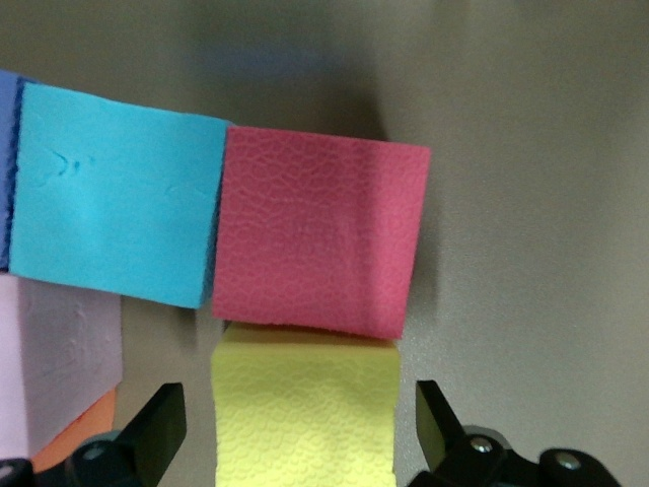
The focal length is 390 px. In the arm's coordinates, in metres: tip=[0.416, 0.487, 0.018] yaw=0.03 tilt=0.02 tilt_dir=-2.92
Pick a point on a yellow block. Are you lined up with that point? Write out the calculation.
Yellow block: pixel (304, 411)
Going straight down, the gripper lands at: (300, 388)
Gap right in the picture ≈ 0.004 m
Gap up in the picture ≈ 0.013 m, ignoring height (the point only appears below the landing spot because of the viewpoint)
Picture right, in the arm's axes = (cos(yaw), sin(yaw)) = (cos(0.03), sin(0.03)) = (1.000, 0.030)
Picture up, in the arm's axes = (-sin(yaw), cos(yaw)) = (-0.030, 1.000)
Move = gap right × picture right + gap up × picture up = 0.004 × (1.000, 0.030) + 0.013 × (-0.030, 1.000) = (0.004, 0.013) m
Target = tip + move = (0.416, 0.487) + (0.004, 0.013) = (0.420, 0.500) m
Distance to move = √(0.004² + 0.013²) = 0.014 m
Lined up (within 0.02 m)? 0.014 < 0.02, so yes
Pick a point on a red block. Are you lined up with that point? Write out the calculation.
Red block: pixel (319, 238)
Going straight down, the gripper lands at: (300, 388)
Gap right in the picture ≈ 0.009 m
Gap up in the picture ≈ 0.066 m
Picture right, in the arm's axes = (cos(yaw), sin(yaw)) = (cos(0.03), sin(0.03)) = (1.000, 0.030)
Picture up, in the arm's axes = (-sin(yaw), cos(yaw)) = (-0.030, 1.000)
Move = gap right × picture right + gap up × picture up = 0.009 × (1.000, 0.030) + 0.066 × (-0.030, 1.000) = (0.007, 0.066) m
Target = tip + move = (0.416, 0.487) + (0.007, 0.066) = (0.423, 0.553) m
Distance to move = √(0.007² + 0.066²) = 0.066 m
Lined up (within 0.02 m)? 0.066 ≥ 0.02, so no
